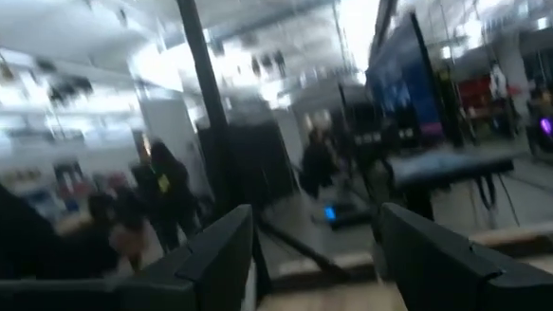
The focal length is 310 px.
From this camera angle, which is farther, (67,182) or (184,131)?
(184,131)

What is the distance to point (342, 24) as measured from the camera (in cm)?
414.9

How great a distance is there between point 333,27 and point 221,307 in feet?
15.02

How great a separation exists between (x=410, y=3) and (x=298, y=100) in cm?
204.9

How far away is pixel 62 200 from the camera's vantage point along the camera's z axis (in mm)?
3574

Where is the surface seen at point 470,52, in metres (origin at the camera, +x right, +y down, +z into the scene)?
(2.926, -1.556, 4.550)

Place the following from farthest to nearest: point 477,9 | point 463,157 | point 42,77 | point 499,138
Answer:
point 499,138 → point 477,9 → point 42,77 → point 463,157

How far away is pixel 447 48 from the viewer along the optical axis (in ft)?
14.90

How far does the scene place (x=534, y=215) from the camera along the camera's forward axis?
8.889 feet

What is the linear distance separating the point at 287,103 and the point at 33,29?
9.898ft

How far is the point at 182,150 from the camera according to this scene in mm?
4302

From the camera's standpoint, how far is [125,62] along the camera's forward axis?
3936mm

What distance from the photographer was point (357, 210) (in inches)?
45.20

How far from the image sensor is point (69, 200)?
142.70 inches

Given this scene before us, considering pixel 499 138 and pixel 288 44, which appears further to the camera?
pixel 499 138

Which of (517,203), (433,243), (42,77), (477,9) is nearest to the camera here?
(433,243)

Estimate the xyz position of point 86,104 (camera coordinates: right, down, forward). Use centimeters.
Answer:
(-233.4, -62.4, 387.7)

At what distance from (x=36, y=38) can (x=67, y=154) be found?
127.0cm

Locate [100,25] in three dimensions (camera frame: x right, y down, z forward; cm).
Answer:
(-190.1, -140.6, 340.4)

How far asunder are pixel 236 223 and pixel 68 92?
451.2cm

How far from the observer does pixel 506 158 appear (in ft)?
3.39

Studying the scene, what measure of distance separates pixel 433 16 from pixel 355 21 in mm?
1213
